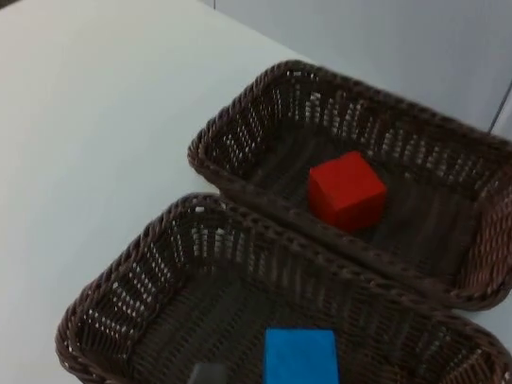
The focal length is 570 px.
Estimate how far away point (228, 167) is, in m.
0.56
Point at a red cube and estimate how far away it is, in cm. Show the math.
Pixel: (346, 191)
Opposite edges: (331, 159), (361, 228)
Span in the image = sqrt((361 - 331)^2 + (228 - 159)^2) = 75 px
Real span ≈ 6.8 cm
Distance = focal length * real span / span in the image = 570 * 6.8 / 75 = 51.7 cm
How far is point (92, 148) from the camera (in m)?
0.62
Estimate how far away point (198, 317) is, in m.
0.48
